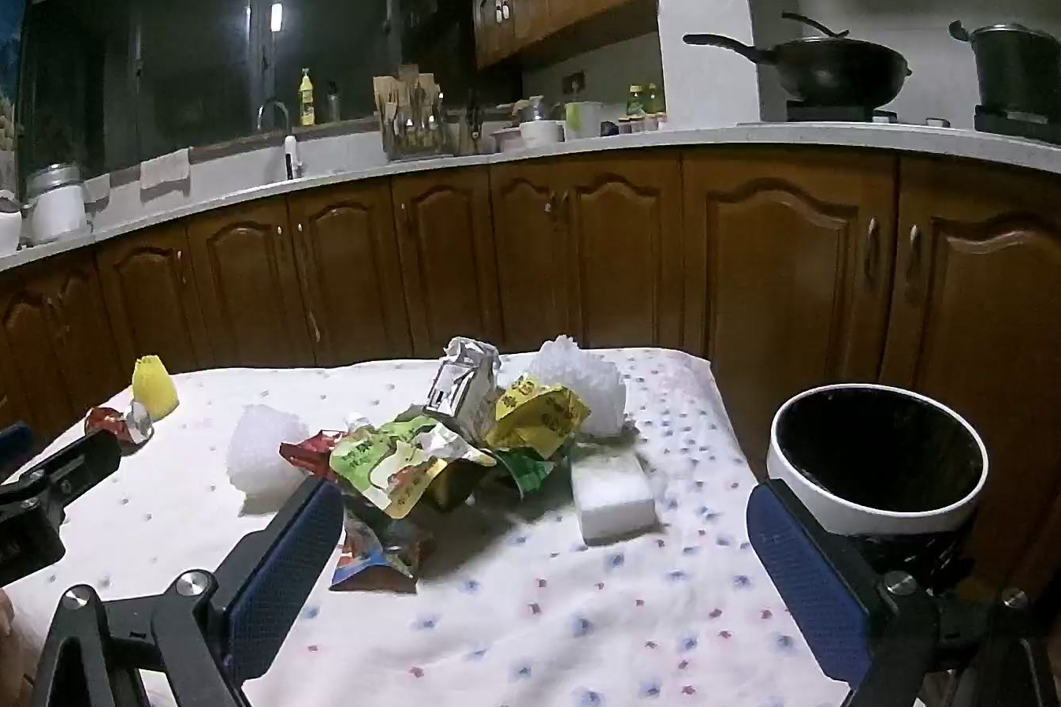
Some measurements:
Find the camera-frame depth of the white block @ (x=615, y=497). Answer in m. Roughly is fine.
0.30 m
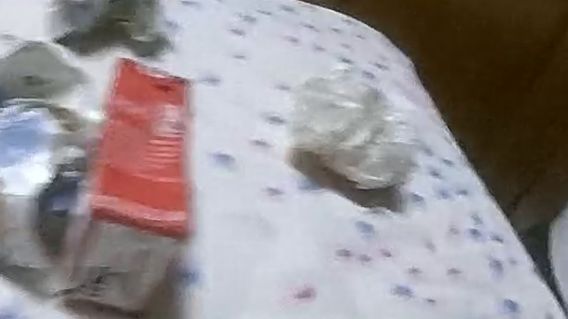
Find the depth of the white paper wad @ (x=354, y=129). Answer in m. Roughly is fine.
0.27 m
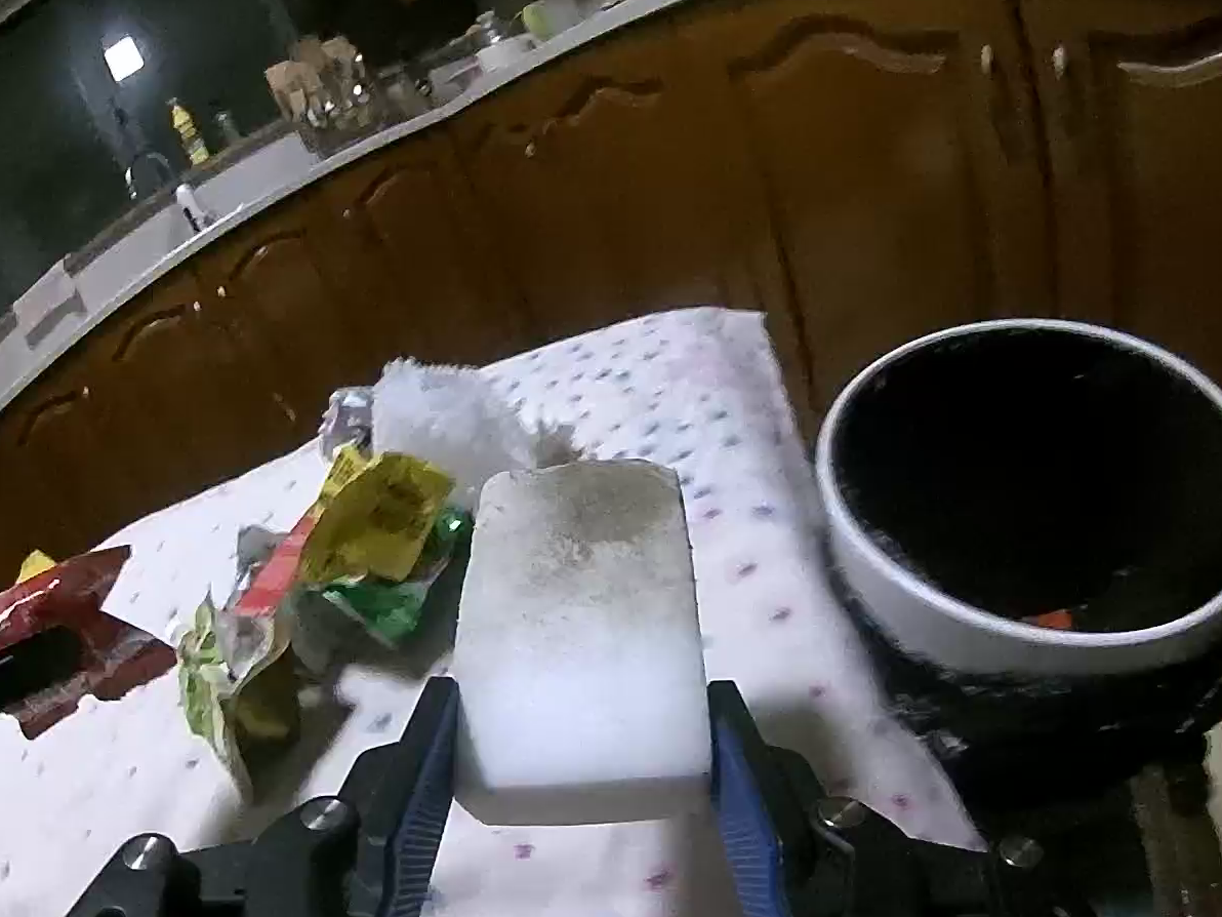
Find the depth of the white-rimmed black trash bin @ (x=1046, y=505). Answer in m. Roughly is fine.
0.28 m
